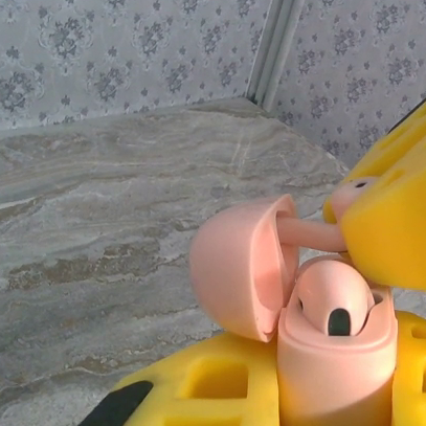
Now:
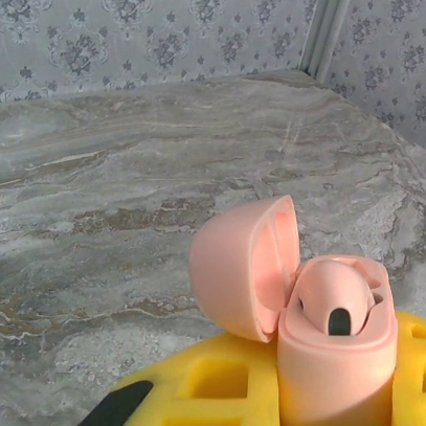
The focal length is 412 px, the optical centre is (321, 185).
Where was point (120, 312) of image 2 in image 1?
[61, 373]
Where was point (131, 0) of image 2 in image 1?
[70, 36]
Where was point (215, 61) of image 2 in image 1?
[159, 92]
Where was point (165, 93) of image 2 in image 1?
[107, 129]
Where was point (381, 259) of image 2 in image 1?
hidden
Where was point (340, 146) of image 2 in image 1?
[286, 179]
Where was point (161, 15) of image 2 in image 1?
[102, 50]
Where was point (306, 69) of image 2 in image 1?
[252, 97]
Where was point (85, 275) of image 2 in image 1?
[21, 336]
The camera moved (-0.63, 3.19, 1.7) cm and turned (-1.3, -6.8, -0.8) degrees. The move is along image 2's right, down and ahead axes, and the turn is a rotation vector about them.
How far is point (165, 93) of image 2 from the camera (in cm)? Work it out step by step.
In image 1: (107, 129)
Lens distortion: small
Without the rotation = (107, 129) rotated by (1.3, 6.8, 0.8) degrees = (166, 120)
Parallax in y = 120 - 93 = 27 px
Pixels from centre = 120 - 185 = -65 px
Depth = (focal length * move down - pixels from centre * move ahead) / parallax = (412 * 3.19 - (-65) * 1.7) / 27 = (1314.28 - (-110.5)) / 27 = 1424.78 / 27 = 52.8 cm
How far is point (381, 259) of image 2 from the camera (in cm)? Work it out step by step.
In image 1: hidden, so can't triangulate
Depth: about 40.9 cm
